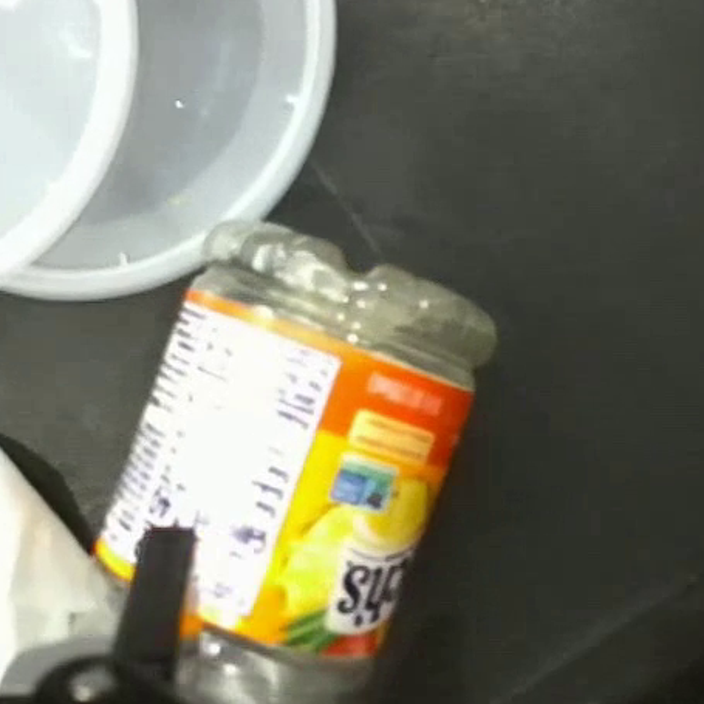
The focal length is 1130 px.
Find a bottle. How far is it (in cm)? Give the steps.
Location: (313, 389)
Endpoints: (138, 433), (418, 541)
Span in the image = √((418 − 138)² + (541 − 433)²) = 300 px
Actual span ≈ 5.8 cm
Depth = focal length × actual span / span in the image = 1130 × 5.8 / 300 = 21.8 cm
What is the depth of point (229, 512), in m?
0.207
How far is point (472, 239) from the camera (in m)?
0.267
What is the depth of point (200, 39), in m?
0.253
